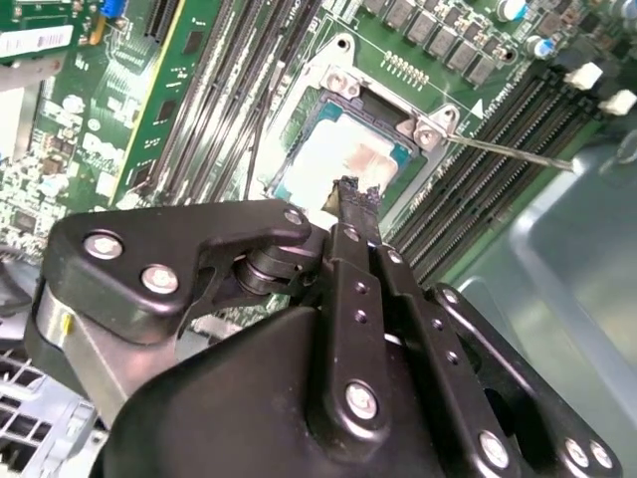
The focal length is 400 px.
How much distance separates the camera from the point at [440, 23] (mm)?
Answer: 155 mm
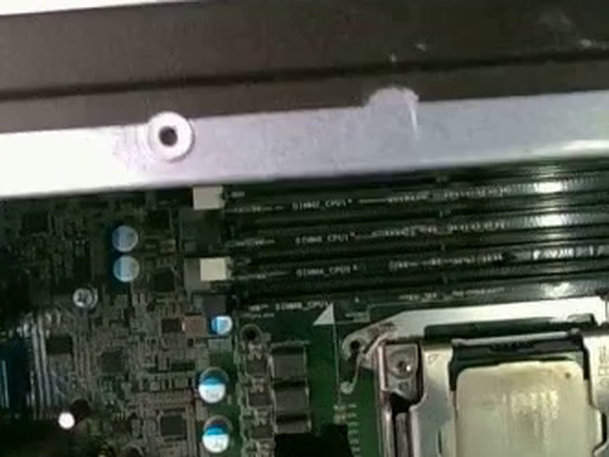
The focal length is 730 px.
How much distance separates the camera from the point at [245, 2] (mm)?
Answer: 71 mm
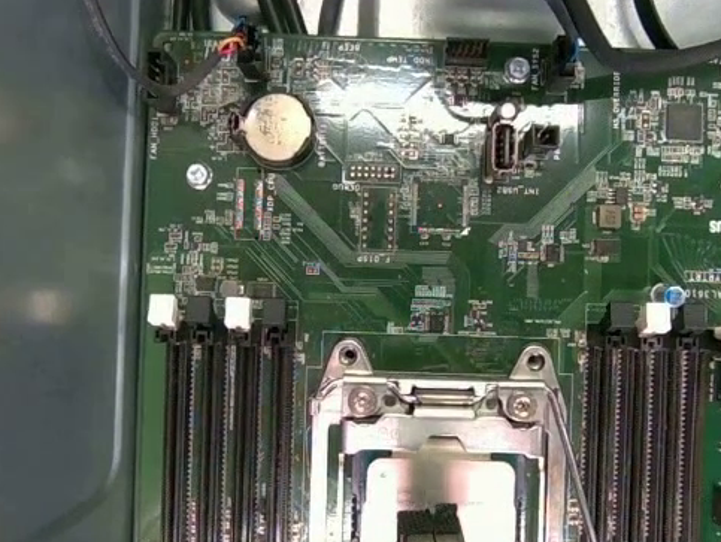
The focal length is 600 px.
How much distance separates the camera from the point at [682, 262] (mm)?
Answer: 174 mm
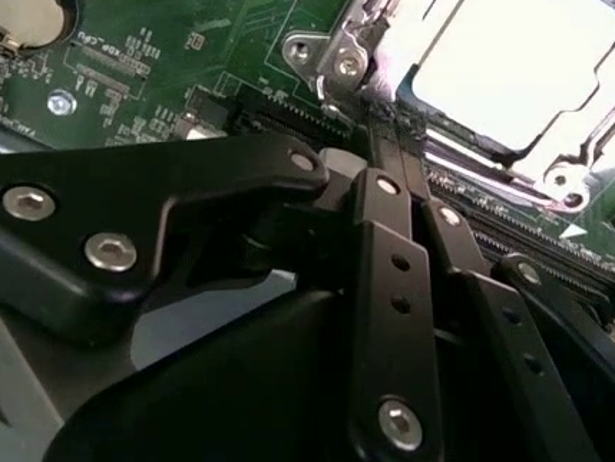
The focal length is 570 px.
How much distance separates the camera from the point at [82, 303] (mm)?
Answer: 68 mm
